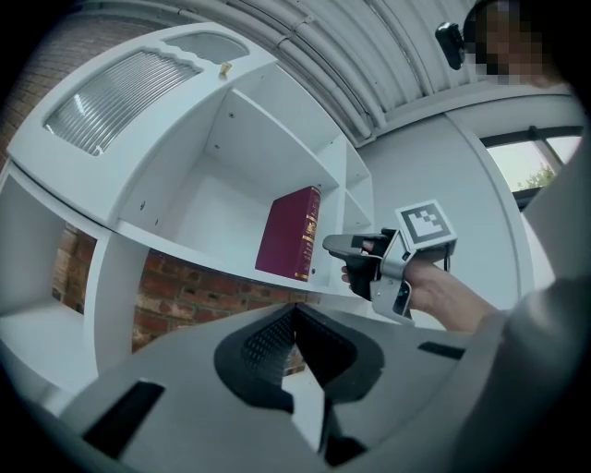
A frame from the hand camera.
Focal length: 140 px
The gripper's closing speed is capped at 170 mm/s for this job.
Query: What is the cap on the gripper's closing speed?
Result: 170 mm/s
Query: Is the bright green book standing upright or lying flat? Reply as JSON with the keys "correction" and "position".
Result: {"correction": "The book is dark red, not bright green", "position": "standing upright, leaning slightly in this view"}
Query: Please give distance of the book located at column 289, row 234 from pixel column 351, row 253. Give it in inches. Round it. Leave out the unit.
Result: 6
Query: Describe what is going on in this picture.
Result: A wide fisheye view shows a white shelving unit with a dark red book in one of its compartments. A person on the right holds a gripper device with a black and white square marker on it, close to the book. Brick wall, a ribbed white ceiling and part of a window are also visible, and the black jaws of another gripper are at the bottom.
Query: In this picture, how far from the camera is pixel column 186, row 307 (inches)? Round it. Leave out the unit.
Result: 13
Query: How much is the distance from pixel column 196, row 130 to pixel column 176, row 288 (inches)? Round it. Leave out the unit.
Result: 17
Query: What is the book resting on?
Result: It is resting on a shelf of a white cabinet.
